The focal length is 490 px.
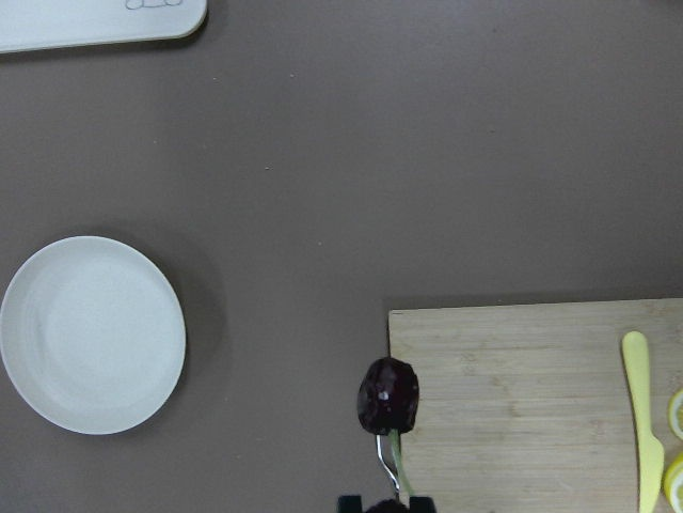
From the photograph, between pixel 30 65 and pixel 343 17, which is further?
pixel 30 65

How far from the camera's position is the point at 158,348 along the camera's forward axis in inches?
19.87

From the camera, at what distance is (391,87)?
481 millimetres

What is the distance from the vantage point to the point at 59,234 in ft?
1.70

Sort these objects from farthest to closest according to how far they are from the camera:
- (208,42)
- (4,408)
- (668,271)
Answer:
1. (4,408)
2. (208,42)
3. (668,271)

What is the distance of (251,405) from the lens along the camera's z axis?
1.655ft

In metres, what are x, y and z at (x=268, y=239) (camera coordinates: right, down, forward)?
(-0.075, -0.015, 0.497)

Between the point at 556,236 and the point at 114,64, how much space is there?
47.5 centimetres

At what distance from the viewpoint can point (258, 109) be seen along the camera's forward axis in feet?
1.62

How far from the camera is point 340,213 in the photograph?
0.49 m

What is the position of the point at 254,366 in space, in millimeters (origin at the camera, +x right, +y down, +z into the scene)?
(-90, 113, 503)

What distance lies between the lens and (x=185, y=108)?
0.50m

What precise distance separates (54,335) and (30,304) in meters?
0.04

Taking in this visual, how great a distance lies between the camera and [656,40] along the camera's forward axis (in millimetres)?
457

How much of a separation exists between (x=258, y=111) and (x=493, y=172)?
0.24 metres

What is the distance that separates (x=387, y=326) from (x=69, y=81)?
41.4cm

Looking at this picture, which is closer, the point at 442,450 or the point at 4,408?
the point at 442,450

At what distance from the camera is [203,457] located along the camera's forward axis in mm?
510

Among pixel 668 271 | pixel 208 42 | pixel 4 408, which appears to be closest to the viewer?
pixel 668 271

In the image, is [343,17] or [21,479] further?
[21,479]

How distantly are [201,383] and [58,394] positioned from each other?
152 millimetres

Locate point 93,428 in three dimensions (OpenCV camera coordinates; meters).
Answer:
(-0.255, 0.177, 0.504)

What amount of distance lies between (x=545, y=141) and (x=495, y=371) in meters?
0.22
